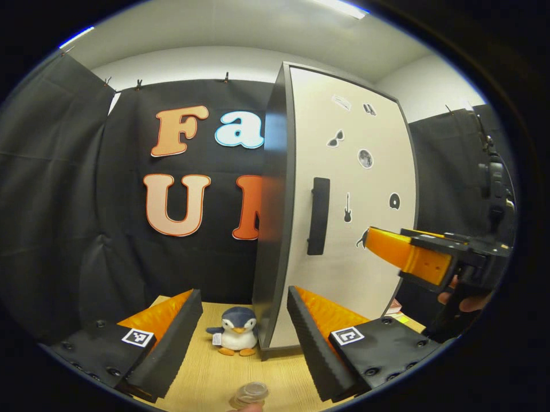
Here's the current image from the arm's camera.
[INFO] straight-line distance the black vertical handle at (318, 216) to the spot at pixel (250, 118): 74.5 centimeters
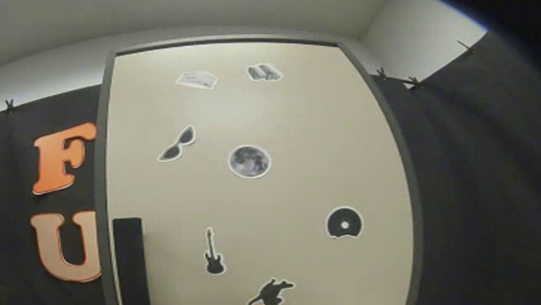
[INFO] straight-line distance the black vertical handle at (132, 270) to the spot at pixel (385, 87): 146.3 centimeters
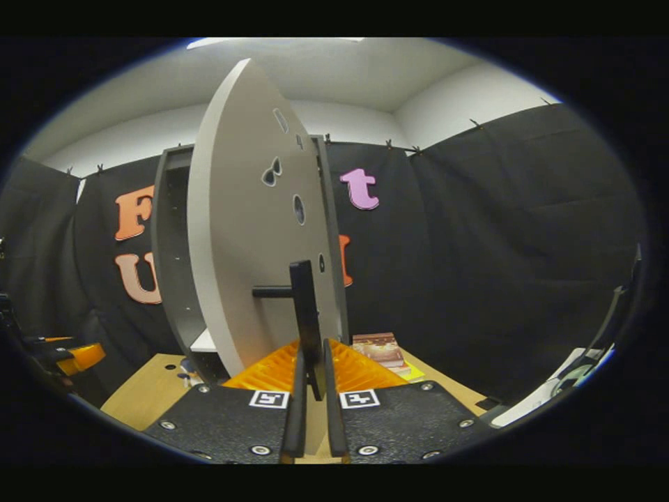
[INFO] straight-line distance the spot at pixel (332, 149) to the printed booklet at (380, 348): 119.2 centimeters
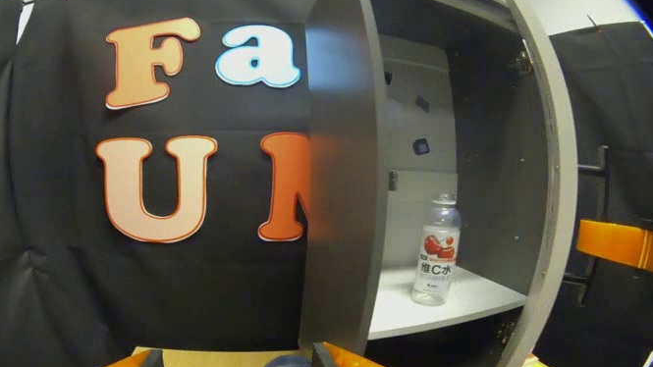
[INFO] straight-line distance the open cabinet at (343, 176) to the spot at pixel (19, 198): 79.1 centimeters
